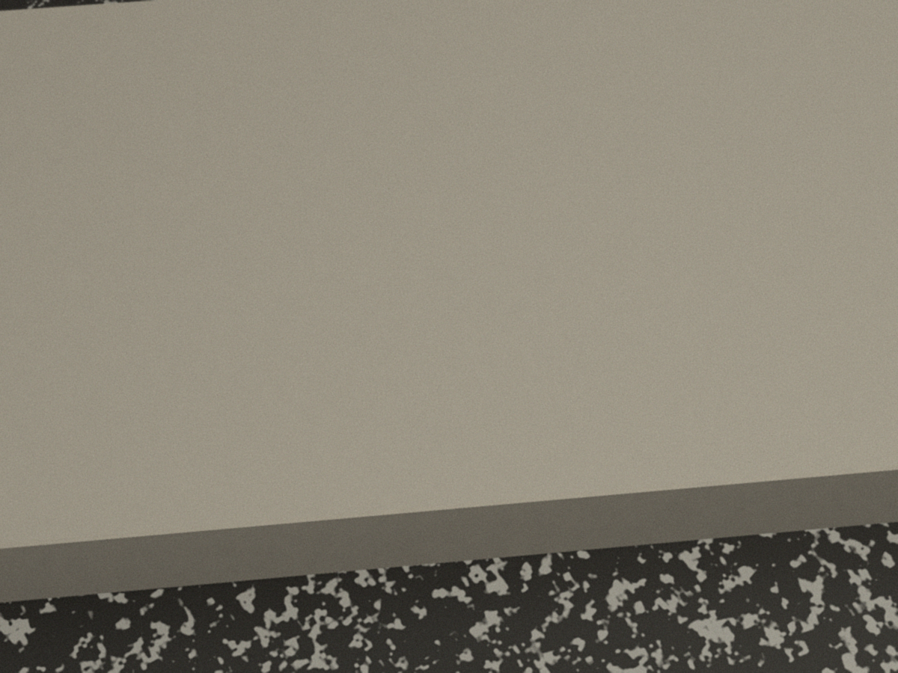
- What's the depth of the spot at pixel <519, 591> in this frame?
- The depth is 36.2 cm.
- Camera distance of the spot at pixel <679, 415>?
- Its depth is about 35.0 cm.
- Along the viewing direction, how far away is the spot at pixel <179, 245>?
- 37.3 cm from the camera.
